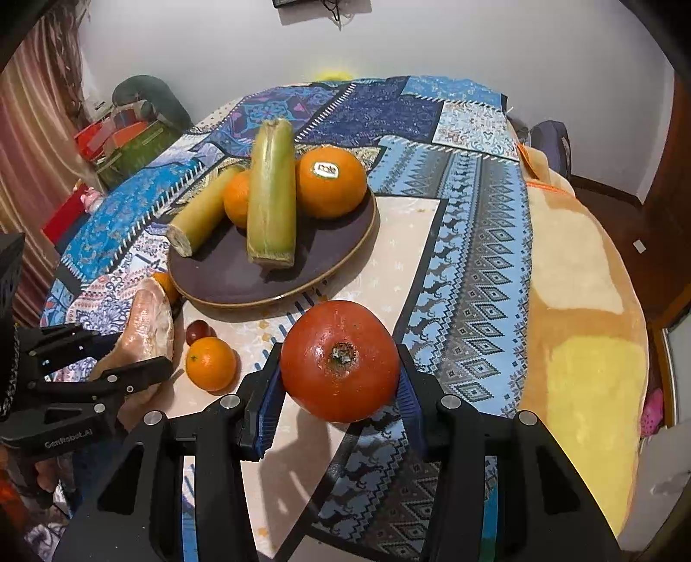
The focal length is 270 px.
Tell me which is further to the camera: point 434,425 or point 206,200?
point 206,200

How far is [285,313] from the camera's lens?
0.180 meters

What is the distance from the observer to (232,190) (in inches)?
8.34

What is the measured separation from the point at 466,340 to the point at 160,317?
0.682 ft

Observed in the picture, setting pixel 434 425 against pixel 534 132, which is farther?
pixel 534 132

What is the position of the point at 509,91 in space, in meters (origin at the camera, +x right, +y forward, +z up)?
(0.810, 0.801, 0.915)

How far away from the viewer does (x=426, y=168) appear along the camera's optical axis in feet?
0.878

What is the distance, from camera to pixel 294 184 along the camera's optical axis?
18.5 cm

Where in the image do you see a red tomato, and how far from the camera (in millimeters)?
[341, 361], 87 millimeters

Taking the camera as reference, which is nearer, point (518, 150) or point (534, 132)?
point (518, 150)

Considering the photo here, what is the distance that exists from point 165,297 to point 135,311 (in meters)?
0.028

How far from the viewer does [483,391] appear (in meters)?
0.127

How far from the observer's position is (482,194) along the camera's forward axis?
0.721 feet

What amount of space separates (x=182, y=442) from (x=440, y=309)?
0.157 meters

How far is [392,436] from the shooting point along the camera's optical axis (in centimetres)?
12.4

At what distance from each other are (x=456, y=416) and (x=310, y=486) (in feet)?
0.311

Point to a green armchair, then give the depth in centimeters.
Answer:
(163, 98), 97.2 centimeters

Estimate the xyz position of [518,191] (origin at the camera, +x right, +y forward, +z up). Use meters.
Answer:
(0.183, 0.212, 0.096)

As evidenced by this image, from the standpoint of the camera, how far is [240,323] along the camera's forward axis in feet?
0.585
